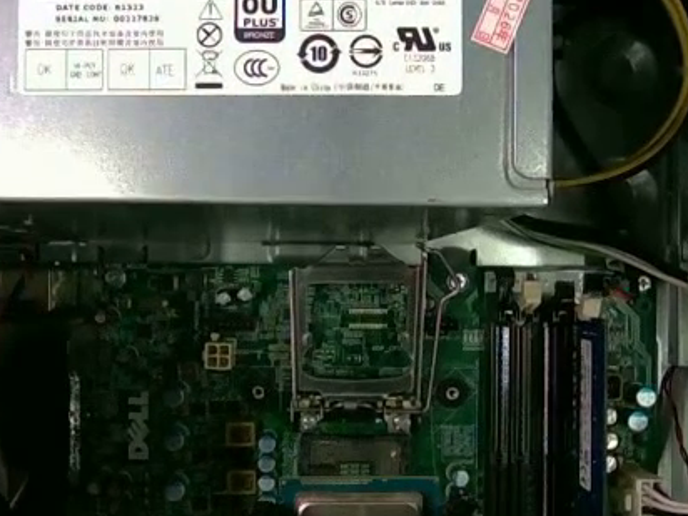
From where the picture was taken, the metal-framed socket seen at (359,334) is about 10.1 in away.
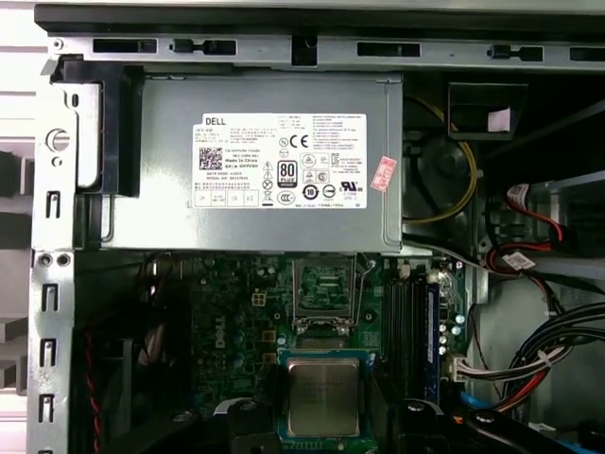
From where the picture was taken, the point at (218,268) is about 12.1 in away.
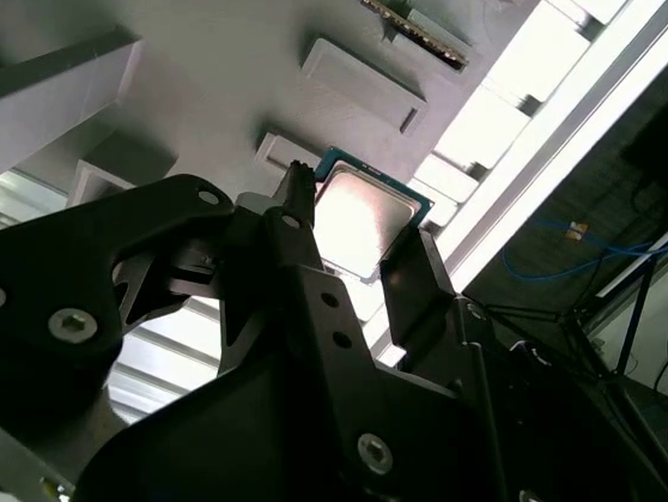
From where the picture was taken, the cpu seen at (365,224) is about 6.2 in away.
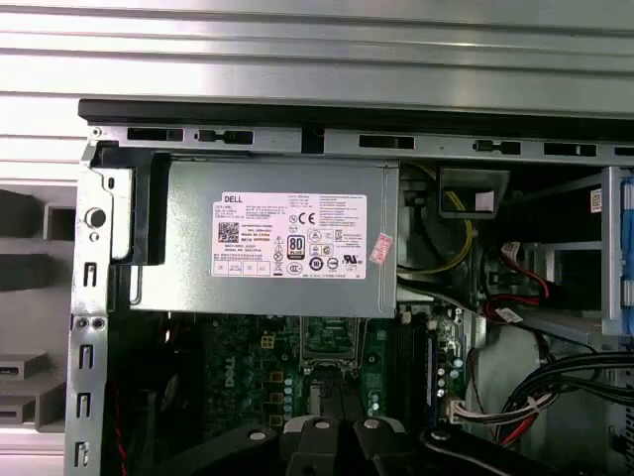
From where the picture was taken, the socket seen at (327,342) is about 13.3 in away.
